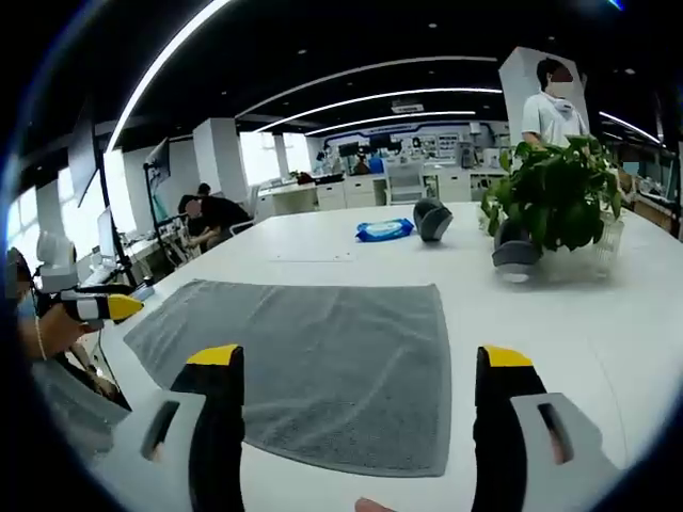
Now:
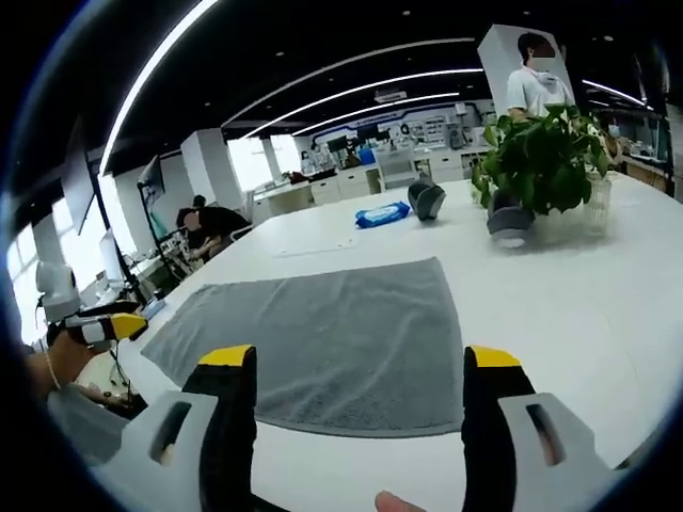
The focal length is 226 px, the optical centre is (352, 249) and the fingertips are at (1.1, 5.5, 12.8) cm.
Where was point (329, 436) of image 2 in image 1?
[300, 464]
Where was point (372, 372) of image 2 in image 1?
[354, 405]
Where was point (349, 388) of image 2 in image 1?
[327, 418]
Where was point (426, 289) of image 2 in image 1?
[421, 320]
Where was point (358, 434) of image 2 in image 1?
[330, 466]
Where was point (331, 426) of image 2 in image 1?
[304, 454]
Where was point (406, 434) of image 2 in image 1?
[379, 473]
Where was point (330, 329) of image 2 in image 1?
[317, 349]
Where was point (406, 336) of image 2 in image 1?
[394, 370]
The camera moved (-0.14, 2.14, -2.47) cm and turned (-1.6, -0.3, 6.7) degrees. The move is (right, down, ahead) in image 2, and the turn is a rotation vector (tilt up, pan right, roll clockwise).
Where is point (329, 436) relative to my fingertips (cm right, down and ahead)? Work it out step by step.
Match in image 1: (300, 464)
Lens distortion: too large to triangulate
Estimated depth ≈ 17.4 cm
Right of the camera ≈ -2.5 cm
Down from the camera ≈ 19.5 cm
Offset = (right, down, depth) - fingertips = (-2.5, 19.5, 17.4) - (1.1, 5.5, 12.8) = (-3.6, 14.0, 4.6) cm
Between the fingers? no
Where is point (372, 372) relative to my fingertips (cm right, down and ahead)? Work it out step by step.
Match in image 1: (354, 405)
Lens distortion: too large to triangulate
Estimated depth ≈ 24.3 cm
Right of the camera ≈ 2.4 cm
Down from the camera ≈ 14.8 cm
Offset = (right, down, depth) - fingertips = (2.4, 14.8, 24.3) - (1.1, 5.5, 12.8) = (1.3, 9.3, 11.5) cm
Between the fingers? no
